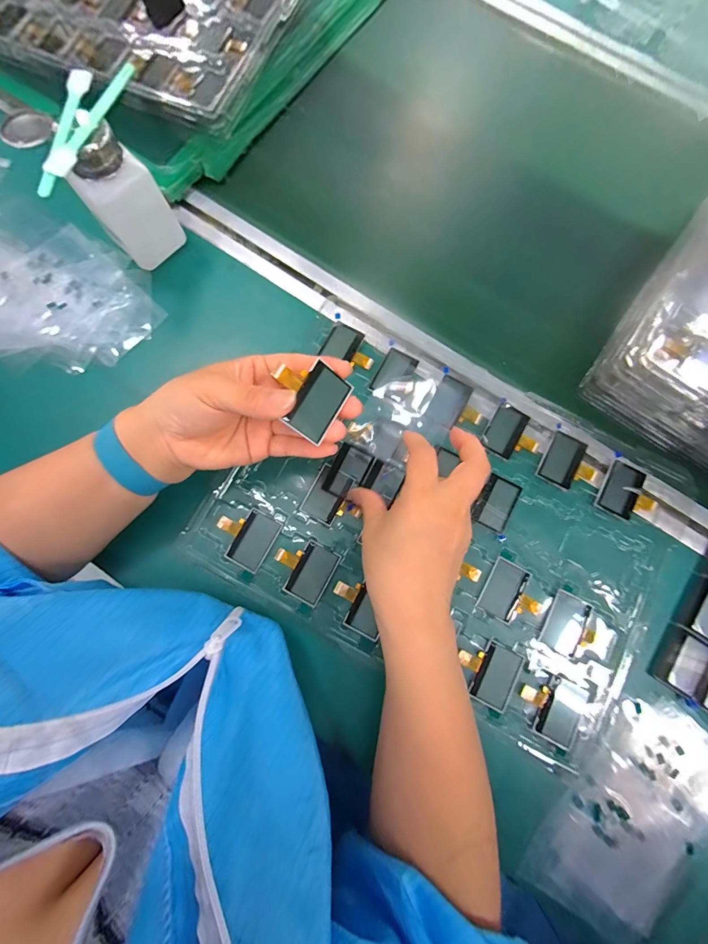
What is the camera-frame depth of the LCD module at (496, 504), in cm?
31.0
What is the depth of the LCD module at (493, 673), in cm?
28.6
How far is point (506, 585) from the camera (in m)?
0.294
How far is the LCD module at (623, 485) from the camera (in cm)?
31.1
